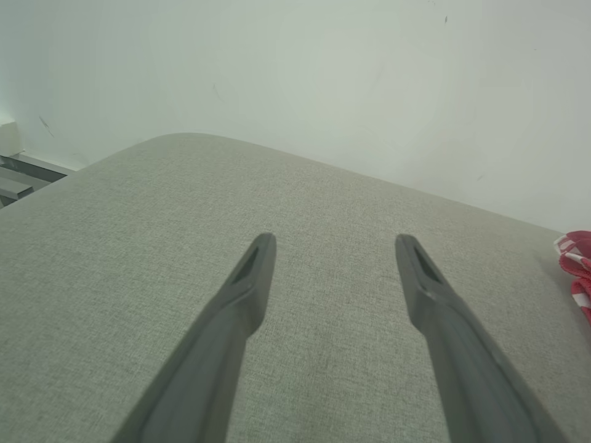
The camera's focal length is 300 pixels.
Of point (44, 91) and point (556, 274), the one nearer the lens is point (556, 274).
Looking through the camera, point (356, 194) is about 15.2 inches away.
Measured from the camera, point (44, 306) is 8.2 inches away.
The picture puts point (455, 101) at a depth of 21.4 inches.
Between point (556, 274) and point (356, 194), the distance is 9.9 inches.
